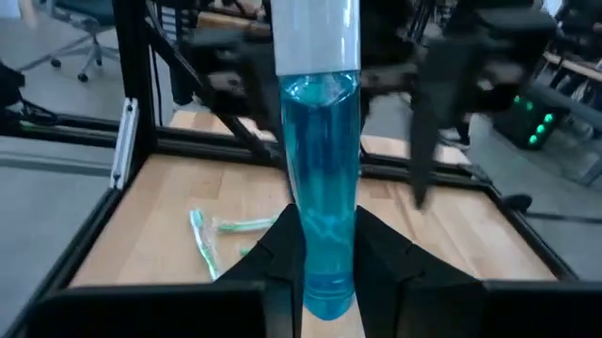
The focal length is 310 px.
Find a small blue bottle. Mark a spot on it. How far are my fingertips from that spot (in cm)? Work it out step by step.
Where the fingertips would meet: pixel (329, 218), depth ~ 10.9 cm
Small blue bottle: pixel (316, 23), depth ~ 7.1 cm
Forward = object depth - fingertip depth = 7.1 - 10.9 = -3.8 cm
Right of the fingertips ~ -0.7 cm
Down from the fingertips ~ -5.2 cm
Total distance = sqrt(forward**2 + right**2 + down**2) = sqrt((-3.8)**2 + (-0.7)**2 + (-5.2)**2) = 6.5 cm
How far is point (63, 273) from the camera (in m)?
0.356
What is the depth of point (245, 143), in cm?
58.6
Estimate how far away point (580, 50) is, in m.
3.143
